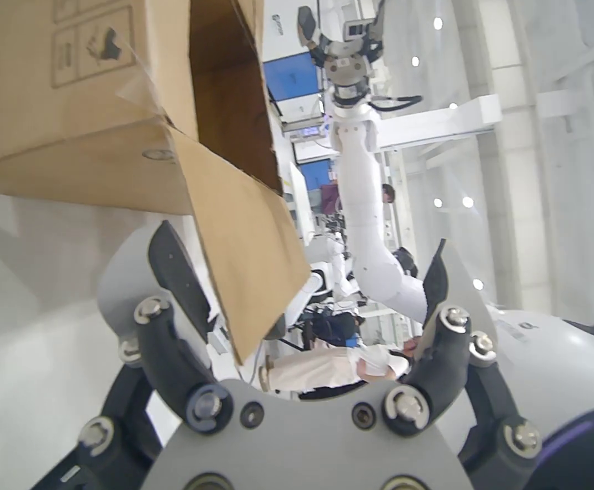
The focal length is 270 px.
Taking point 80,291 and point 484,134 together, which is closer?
point 80,291

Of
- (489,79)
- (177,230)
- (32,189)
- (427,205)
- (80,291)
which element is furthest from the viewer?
(427,205)

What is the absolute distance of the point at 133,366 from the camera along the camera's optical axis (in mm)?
82

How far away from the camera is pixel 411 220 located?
6175 millimetres

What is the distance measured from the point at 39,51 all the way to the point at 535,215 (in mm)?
5578

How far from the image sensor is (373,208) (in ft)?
1.680

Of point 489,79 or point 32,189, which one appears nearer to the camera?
point 32,189

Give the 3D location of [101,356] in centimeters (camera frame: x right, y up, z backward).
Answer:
(-18.1, -10.3, -25.0)

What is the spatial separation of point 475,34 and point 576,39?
155.1 centimetres

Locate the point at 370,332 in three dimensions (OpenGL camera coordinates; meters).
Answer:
(1.409, -1.676, -5.120)

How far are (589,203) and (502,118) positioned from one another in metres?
1.765

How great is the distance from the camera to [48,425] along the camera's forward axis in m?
0.192

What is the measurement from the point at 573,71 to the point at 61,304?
5255mm

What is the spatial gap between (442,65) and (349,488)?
625.1cm

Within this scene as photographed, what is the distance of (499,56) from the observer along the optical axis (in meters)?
3.572

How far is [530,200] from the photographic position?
395.9 centimetres

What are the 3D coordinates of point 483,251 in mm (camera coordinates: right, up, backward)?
(3488, -138, -4787)

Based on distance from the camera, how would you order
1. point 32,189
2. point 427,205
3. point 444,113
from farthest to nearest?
point 427,205
point 444,113
point 32,189

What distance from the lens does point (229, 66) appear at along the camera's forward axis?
0.403 m

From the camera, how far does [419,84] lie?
5.304 metres

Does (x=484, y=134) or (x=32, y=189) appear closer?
(x=32, y=189)

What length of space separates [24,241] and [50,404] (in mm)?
124

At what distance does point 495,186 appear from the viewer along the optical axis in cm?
436.9
